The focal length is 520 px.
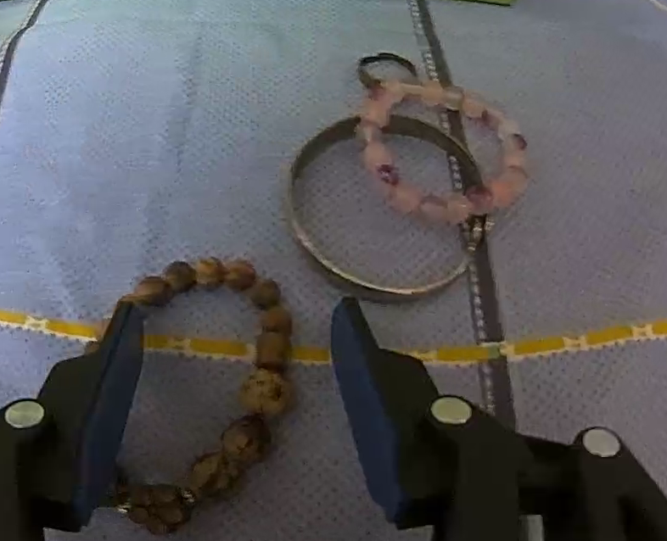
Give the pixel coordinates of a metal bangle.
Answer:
(381, 215)

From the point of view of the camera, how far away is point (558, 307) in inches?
5.45

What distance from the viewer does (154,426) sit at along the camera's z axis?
121 millimetres

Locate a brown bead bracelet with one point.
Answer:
(249, 384)

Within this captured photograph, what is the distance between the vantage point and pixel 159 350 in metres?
0.129

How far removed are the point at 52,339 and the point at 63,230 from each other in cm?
3.5

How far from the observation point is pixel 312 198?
5.94 inches

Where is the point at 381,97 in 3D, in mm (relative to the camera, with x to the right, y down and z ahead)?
(16, -55, 161)

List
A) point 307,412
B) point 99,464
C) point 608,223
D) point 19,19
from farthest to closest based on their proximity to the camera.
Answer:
point 19,19 → point 608,223 → point 307,412 → point 99,464

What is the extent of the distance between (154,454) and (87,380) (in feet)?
0.152

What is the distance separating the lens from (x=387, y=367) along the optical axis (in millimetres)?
94

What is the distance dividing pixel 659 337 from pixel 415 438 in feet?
0.330

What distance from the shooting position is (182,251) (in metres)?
0.141

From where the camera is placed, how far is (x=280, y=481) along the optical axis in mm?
117

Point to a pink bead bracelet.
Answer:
[445, 154]

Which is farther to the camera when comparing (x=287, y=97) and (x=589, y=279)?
(x=287, y=97)

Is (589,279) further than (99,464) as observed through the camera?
Yes

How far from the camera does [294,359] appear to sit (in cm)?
13.1

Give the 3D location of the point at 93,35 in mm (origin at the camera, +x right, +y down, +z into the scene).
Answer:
(-93, -92, 174)

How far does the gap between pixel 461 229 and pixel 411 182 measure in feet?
0.067
